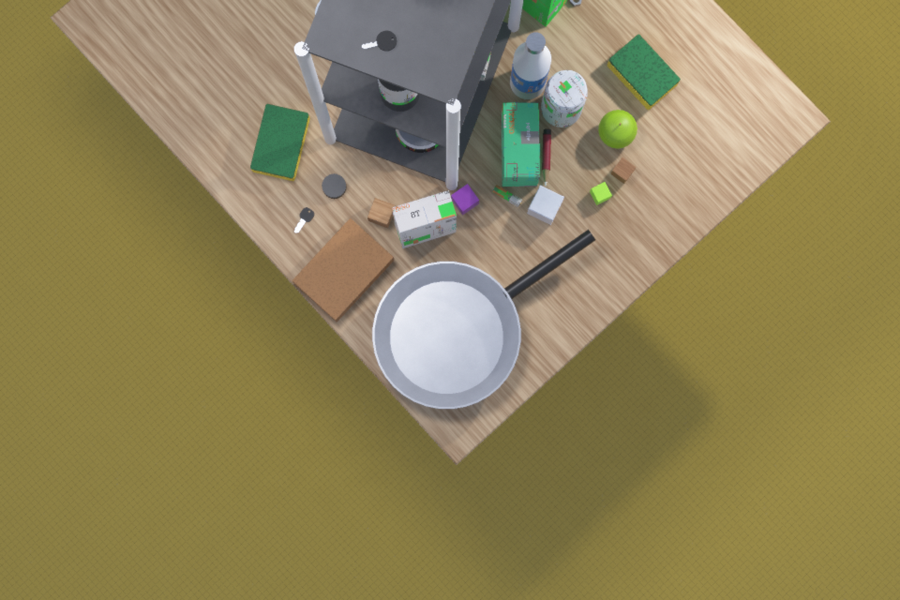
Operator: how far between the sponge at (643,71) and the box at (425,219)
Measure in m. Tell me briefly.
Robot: The distance from the sponge at (643,71) to the box at (425,219) is 0.47 m.
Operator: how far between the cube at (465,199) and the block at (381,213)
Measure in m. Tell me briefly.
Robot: The distance from the cube at (465,199) to the block at (381,213) is 0.14 m.
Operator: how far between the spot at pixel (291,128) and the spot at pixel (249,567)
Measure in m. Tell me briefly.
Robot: The distance from the spot at pixel (291,128) to the spot at pixel (249,567) is 1.09 m.
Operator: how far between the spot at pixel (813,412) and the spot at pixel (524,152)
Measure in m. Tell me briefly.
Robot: The distance from the spot at pixel (813,412) to the spot at pixel (524,152) is 1.11 m.
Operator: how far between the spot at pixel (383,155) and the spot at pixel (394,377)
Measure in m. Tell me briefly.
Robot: The distance from the spot at pixel (383,155) to the spot at pixel (394,377) is 0.37 m.
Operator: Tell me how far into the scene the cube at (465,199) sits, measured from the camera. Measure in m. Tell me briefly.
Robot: The cube at (465,199) is at a depth of 2.52 m.
